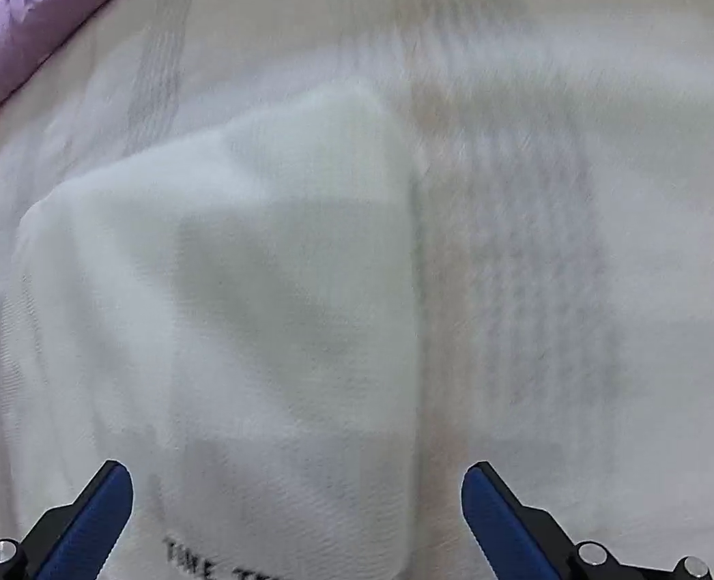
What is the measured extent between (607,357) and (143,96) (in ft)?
0.931

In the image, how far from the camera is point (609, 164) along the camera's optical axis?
0.368 feet

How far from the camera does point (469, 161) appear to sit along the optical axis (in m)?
0.131

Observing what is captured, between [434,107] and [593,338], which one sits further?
[434,107]

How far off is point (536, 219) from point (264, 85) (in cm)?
13.6

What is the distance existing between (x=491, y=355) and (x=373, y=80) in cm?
11.2

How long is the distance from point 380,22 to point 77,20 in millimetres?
422

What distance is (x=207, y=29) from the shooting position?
218mm

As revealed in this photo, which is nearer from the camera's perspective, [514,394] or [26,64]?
[514,394]

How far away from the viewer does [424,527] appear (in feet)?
0.374

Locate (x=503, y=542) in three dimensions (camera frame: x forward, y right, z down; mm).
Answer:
(77, 34, 53)

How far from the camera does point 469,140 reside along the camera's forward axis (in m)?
0.132

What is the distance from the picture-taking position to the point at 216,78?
20.0 cm

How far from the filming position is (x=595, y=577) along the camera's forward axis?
2.03 inches

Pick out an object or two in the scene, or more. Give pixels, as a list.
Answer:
- purple quilt (22, 22)

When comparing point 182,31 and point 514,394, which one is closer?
point 514,394

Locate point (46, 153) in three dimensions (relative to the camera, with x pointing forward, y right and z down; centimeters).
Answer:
(29.4, -27.1, -13.8)

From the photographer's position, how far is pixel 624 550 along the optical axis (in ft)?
0.291
